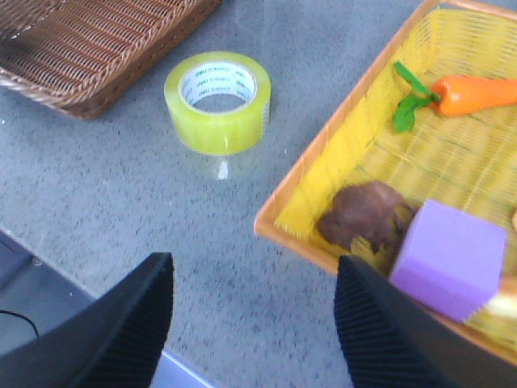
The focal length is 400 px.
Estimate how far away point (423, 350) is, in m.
0.069
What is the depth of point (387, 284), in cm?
9.4
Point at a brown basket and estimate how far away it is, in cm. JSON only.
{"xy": [73, 54], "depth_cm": 48.0}
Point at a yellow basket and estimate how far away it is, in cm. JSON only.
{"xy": [456, 162], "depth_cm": 40.8}
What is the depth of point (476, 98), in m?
0.417
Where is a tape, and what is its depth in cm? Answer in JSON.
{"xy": [214, 73], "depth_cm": 45.1}
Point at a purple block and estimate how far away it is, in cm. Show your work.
Location: (449, 260)
Edge pixels: (432, 308), (470, 216)
Apparent span = sqrt((470 - 432)**2 + (308 - 216)**2) = 100 px
True span ~ 7.5 cm
Depth = focal length * true span / apparent span = 400 * 7.5 / 100 = 30.0 cm
